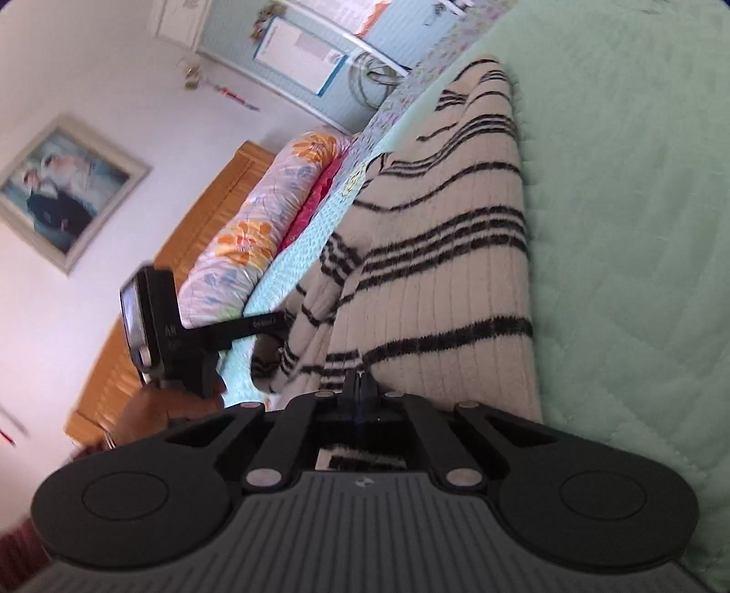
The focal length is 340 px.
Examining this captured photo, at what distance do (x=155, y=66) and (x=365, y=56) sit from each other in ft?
5.070

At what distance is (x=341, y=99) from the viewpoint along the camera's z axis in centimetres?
213.5

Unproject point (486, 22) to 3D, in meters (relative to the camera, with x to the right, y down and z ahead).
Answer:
(0.236, -0.547, 0.475)

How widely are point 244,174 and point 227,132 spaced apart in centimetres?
52.2

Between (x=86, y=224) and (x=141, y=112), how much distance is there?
861mm

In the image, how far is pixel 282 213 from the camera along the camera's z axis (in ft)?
3.827

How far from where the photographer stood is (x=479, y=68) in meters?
0.232

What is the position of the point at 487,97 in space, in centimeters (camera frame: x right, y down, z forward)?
(8.1, -13.5, 19.0)

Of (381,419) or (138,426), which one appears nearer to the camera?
(381,419)

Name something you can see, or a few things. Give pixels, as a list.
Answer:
- sweater (437, 273)

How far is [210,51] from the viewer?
192.0 cm

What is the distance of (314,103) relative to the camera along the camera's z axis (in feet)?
7.273

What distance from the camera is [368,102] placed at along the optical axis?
2117mm

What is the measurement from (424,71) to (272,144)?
1.511m

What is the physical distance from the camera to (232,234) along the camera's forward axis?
42.22 inches

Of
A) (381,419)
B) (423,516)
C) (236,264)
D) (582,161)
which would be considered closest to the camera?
(423,516)

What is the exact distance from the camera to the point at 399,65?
181.8 centimetres

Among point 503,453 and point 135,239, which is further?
point 135,239
